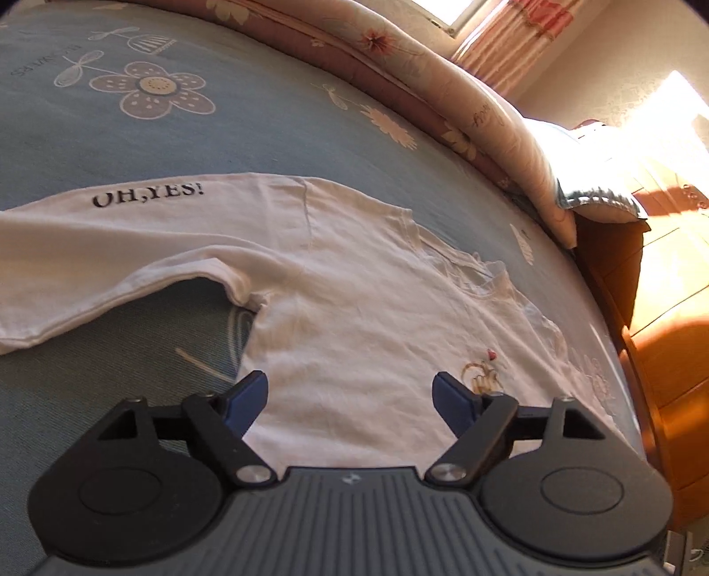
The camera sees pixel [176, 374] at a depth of 6.4 inches.
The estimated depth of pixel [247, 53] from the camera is 19.9 inches.
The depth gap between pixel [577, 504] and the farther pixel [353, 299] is 9.1 inches.
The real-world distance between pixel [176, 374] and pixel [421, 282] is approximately 10.3 inches.
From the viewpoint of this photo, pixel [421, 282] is 13.7 inches away.
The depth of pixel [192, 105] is 12.2 inches.
